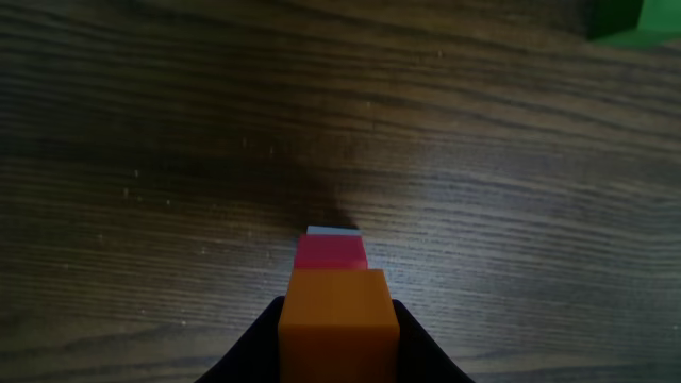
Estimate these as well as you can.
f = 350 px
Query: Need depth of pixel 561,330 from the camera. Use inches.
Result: about 7.3 inches
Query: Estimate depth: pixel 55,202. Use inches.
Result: about 6.5 inches
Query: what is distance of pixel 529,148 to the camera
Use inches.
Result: about 6.5 inches
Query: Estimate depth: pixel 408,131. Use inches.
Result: about 6.4 inches
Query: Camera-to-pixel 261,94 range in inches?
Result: about 6.2 inches
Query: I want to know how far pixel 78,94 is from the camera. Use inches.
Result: about 6.1 inches
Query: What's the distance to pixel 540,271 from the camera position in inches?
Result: about 7.0 inches
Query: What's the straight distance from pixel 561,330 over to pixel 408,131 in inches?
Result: about 5.4 inches
